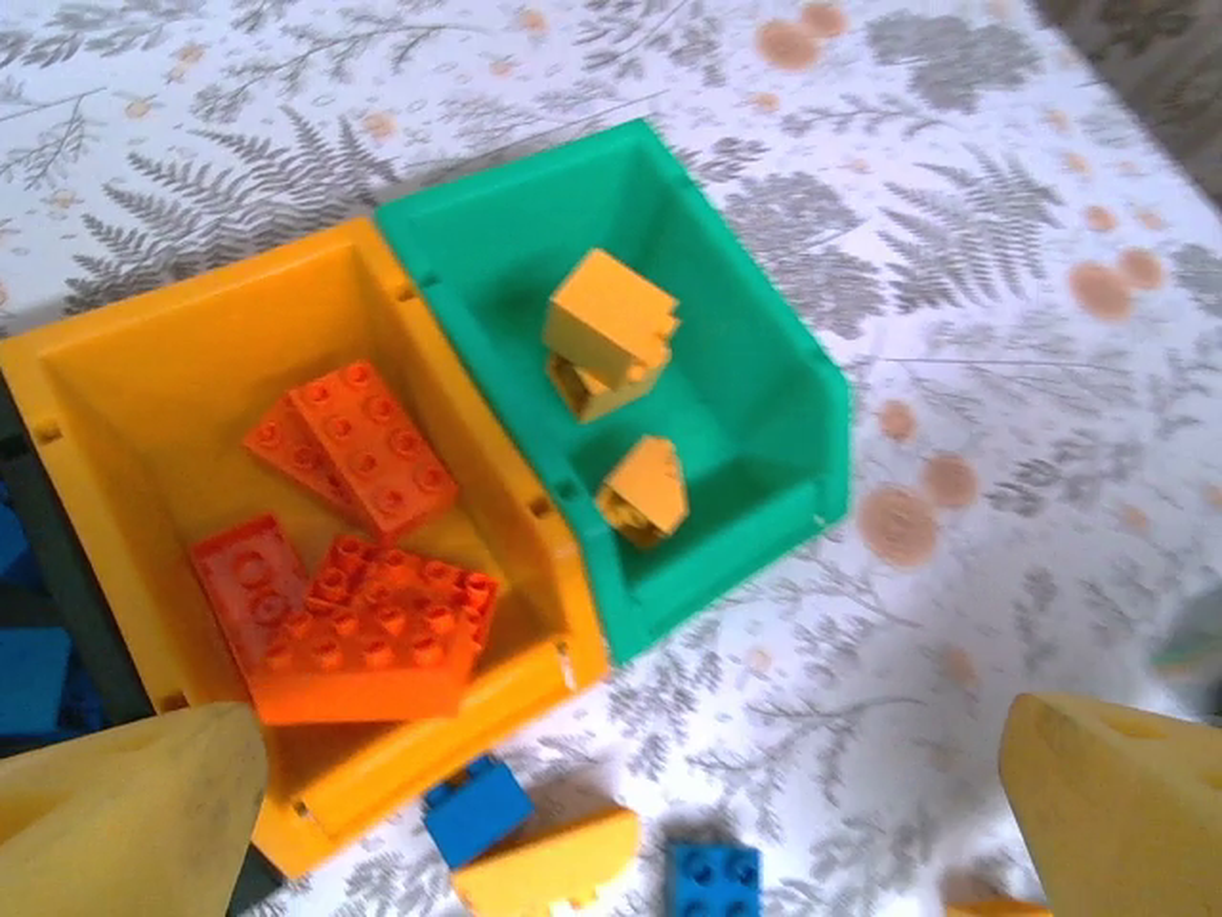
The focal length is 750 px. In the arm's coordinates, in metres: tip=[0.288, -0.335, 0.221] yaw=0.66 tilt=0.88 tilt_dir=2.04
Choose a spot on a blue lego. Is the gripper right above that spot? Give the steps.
Blue lego: at (480, 809)
Spot straight below the gripper: (515, 762)
Error right in the image: about -0.011 m
Error up in the image: about -0.014 m
Image right, in the arm's axes = (cos(yaw), sin(yaw)) = (cos(0.66), sin(0.66)) = (0.790, 0.613)
Image up, in the arm's axes = (-sin(yaw), cos(yaw)) = (-0.613, 0.790)
Move = error right * image right + error up * image up = -0.011 * (0.790, 0.613) + (-0.014) * (-0.613, 0.790) = (0.000, -0.018) m
Target = tip + move = (0.288, -0.335) + (0.000, -0.018) = (0.288, -0.353) m
Distance to move = sqrt(0.000^2 + (-0.018)^2) = 0.018 m
Lined up (within 0.02 m)? 0.018 < 0.02, so yes
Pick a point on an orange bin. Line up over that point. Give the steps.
Orange bin: at (115, 365)
Spot straight below the gripper: (515, 762)
Error right in the image: about -0.137 m
Error up in the image: about 0.118 m
Image right, in the arm's axes = (cos(yaw), sin(yaw)) = (cos(0.66), sin(0.66)) = (0.790, 0.613)
Image up, in the arm's axes = (-sin(yaw), cos(yaw)) = (-0.613, 0.790)
Move = error right * image right + error up * image up = -0.137 * (0.790, 0.613) + 0.118 * (-0.613, 0.790) = (-0.181, 0.009) m
Target = tip + move = (0.288, -0.335) + (-0.181, 0.009) = (0.107, -0.326) m
Distance to move = sqrt((-0.181)^2 + 0.009^2) = 0.181 m
Lined up to begin with (within 0.02 m)? 0.181 >= 0.02, so no
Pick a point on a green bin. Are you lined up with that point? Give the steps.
Green bin: at (764, 325)
Spot straight below the gripper: (515, 762)
Error right in the image: about 0.085 m
Error up in the image: about 0.155 m
Image right, in the arm's axes = (cos(yaw), sin(yaw)) = (cos(0.66), sin(0.66)) = (0.790, 0.613)
Image up, in the arm's axes = (-sin(yaw), cos(yaw)) = (-0.613, 0.790)
Move = error right * image right + error up * image up = 0.085 * (0.790, 0.613) + 0.155 * (-0.613, 0.790) = (-0.028, 0.175) m
Target = tip + move = (0.288, -0.335) + (-0.028, 0.175) = (0.260, -0.160) m
Distance to move = sqrt((-0.028)^2 + 0.175^2) = 0.177 m
Lined up (within 0.02 m)? 0.177 >= 0.02, so no
